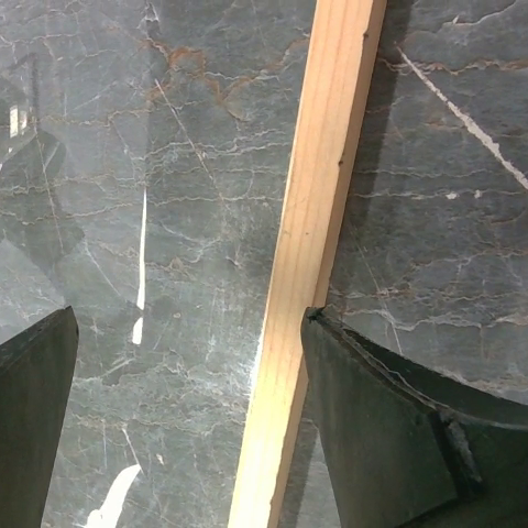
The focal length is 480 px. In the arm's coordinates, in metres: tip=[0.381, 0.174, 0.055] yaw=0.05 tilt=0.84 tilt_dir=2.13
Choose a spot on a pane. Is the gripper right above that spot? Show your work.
Pane: pixel (70, 127)
Spot straight below the gripper: (244, 289)
Error right in the image ≈ -0.086 m
Error up in the image ≈ 0.066 m
Image right, in the arm's axes = (cos(yaw), sin(yaw)) = (cos(0.05), sin(0.05)) = (0.999, 0.050)
Image up, in the arm's axes = (-sin(yaw), cos(yaw)) = (-0.050, 0.999)
Move = error right × image right + error up × image up = -0.086 × (0.999, 0.050) + 0.066 × (-0.050, 0.999) = (-0.089, 0.062) m
Goal = tip + move = (0.381, 0.174) + (-0.089, 0.062) = (0.292, 0.236) m
Distance to move = √((-0.089)² + 0.062²) = 0.108 m
Lined up (within 0.02 m)? 0.108 ≥ 0.02, so no
